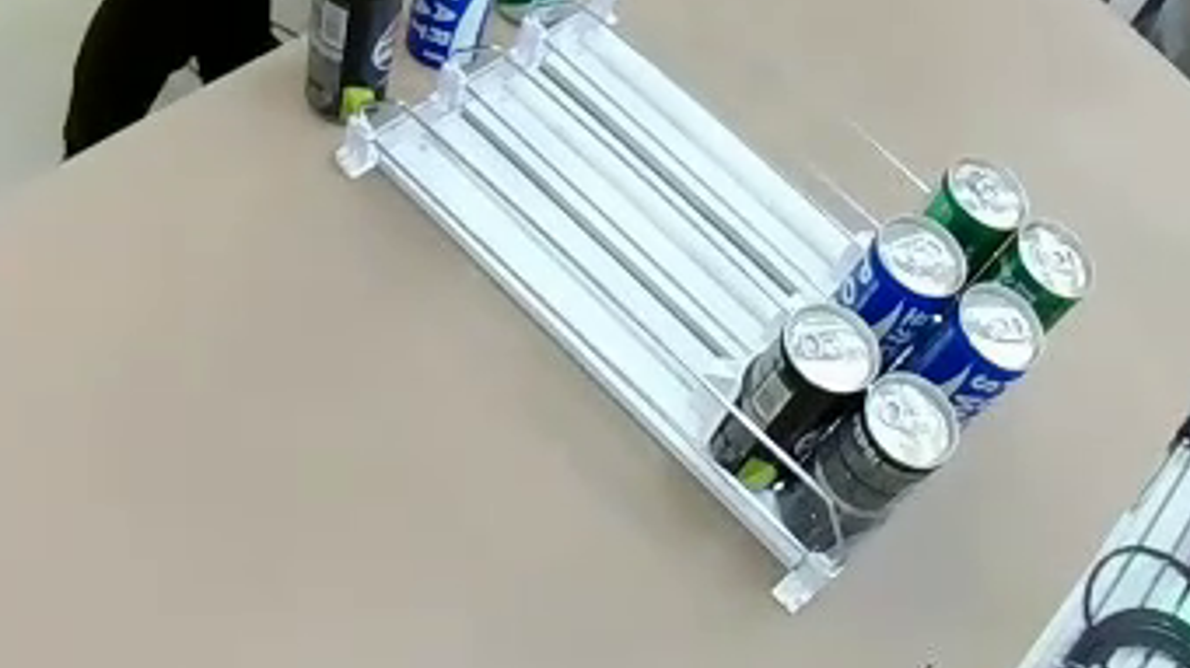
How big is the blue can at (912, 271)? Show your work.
Physical span: about 6.3 cm
Edges: (868, 321), (948, 232)
Span in the image = sqrt((948 - 868)^2 + (321 - 232)^2) = 120 px
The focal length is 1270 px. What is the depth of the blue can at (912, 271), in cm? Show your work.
Distance from the camera = focal length * physical span / span in the image = 1270 * 6.3 / 120 = 66.7 cm
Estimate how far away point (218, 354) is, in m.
0.680
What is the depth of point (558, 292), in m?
0.736
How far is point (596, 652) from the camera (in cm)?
63.7
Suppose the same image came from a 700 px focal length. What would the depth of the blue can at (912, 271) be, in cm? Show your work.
Distance from the camera = focal length * physical span / span in the image = 700 * 6.3 / 120 = 36.8 cm
